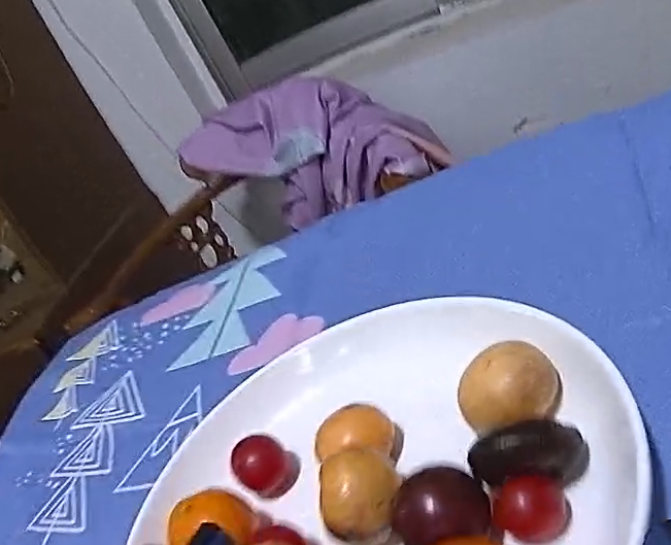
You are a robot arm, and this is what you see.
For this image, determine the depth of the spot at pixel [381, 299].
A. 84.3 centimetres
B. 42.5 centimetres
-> B
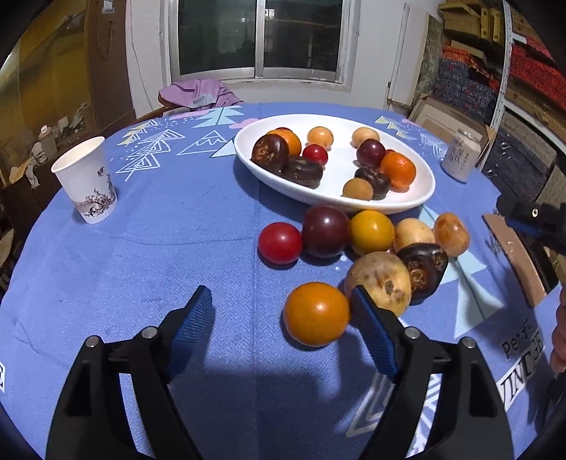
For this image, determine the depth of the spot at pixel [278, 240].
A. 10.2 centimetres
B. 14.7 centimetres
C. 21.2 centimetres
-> B
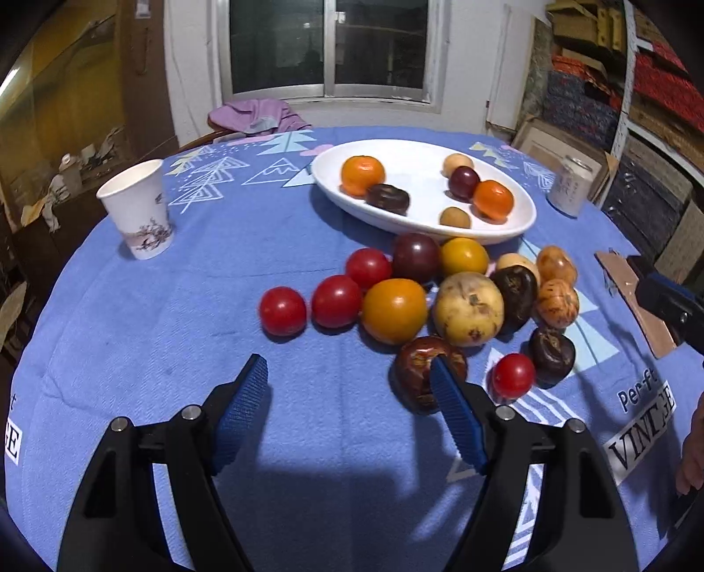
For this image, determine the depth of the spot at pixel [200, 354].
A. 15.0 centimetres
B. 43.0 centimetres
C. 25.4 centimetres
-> A
